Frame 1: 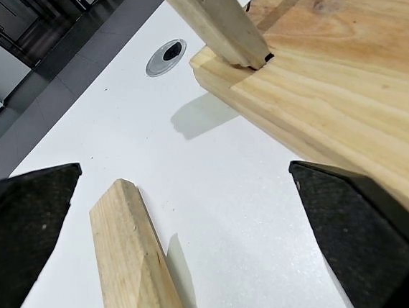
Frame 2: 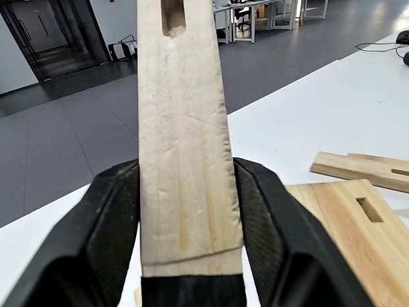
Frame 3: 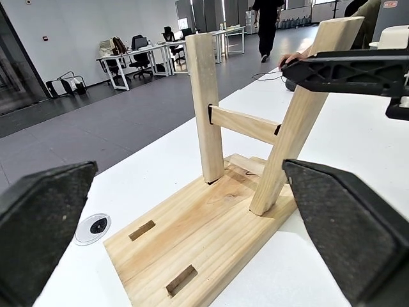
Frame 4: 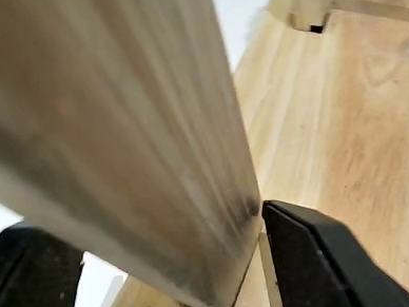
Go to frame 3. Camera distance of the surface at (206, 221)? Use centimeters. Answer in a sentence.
The z-distance from the camera to the surface at (206, 221) is 26.9 cm.
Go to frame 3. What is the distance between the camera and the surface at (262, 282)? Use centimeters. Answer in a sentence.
In camera coordinates, the surface at (262, 282) has a depth of 22.0 cm.
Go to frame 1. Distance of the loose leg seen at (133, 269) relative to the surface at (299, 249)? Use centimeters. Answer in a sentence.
In the real scene, the surface at (299, 249) and the loose leg seen at (133, 269) are separated by 9.3 cm, point to point.
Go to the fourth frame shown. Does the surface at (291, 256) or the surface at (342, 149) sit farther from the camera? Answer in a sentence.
Between the surface at (291, 256) and the surface at (342, 149), the more distant from the lens is the surface at (342, 149).
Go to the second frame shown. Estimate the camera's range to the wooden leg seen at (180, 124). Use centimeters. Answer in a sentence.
The depth of the wooden leg seen at (180, 124) is 8.8 cm.
